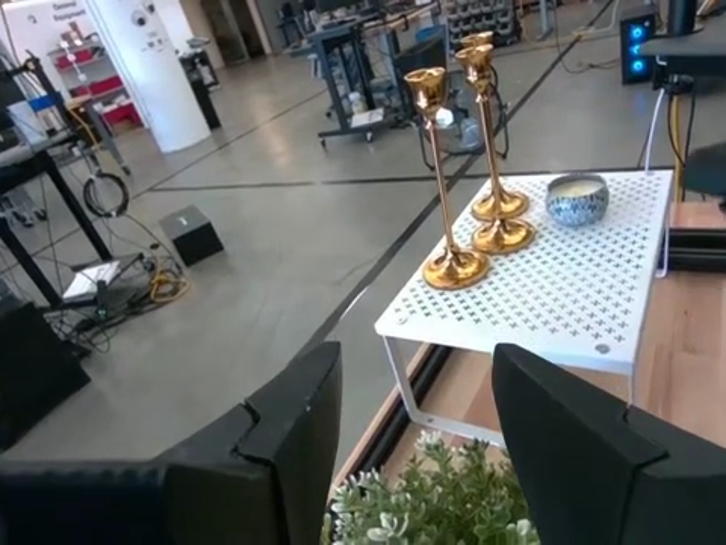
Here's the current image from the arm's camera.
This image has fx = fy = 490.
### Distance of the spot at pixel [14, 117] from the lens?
Looks like 3.19 m.

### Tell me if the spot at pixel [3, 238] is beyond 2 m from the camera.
Yes

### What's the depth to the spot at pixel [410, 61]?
Roughly 3.67 m from the viewpoint.

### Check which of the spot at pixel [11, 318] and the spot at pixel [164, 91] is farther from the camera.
The farther one is the spot at pixel [164, 91].

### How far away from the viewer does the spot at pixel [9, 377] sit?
I'd say 2.44 m.

